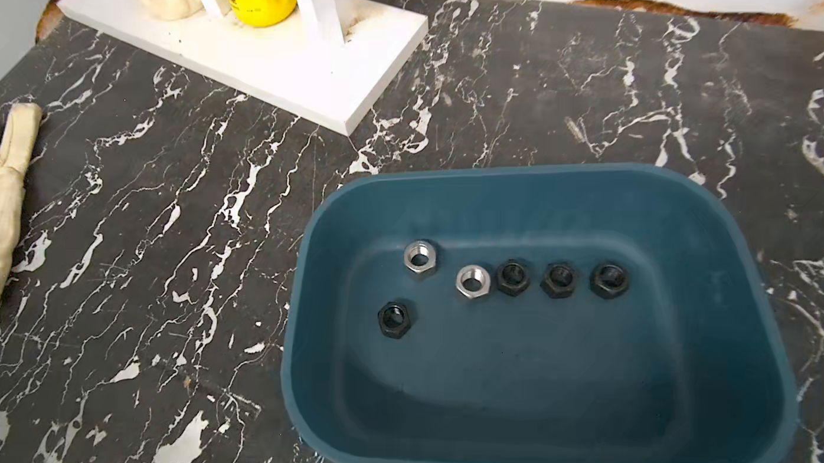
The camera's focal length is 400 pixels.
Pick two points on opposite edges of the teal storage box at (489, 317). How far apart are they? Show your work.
Actual size ≈ 24.6 cm
Endpoints: (290, 307), (780, 334)
Apparent size = sqrt((780 - 290)^2 + (334 - 307)^2) = 491 px
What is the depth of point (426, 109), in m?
0.370
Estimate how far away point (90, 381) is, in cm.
29.8
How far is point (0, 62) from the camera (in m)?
0.546
